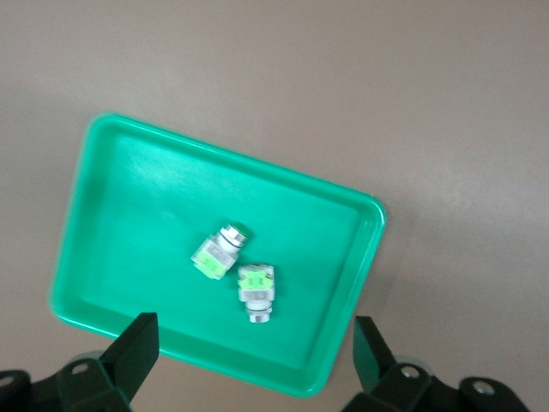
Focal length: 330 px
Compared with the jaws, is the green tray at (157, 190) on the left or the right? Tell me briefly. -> Going by the photo, left.
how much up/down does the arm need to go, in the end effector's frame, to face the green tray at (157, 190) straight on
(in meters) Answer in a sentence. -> It's 0.064 metres up.
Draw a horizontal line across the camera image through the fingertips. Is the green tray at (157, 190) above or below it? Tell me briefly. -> In the camera image, the green tray at (157, 190) is above the fingertips.
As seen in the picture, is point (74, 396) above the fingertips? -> No.
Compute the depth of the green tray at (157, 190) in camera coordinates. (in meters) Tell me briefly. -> About 0.385 metres.
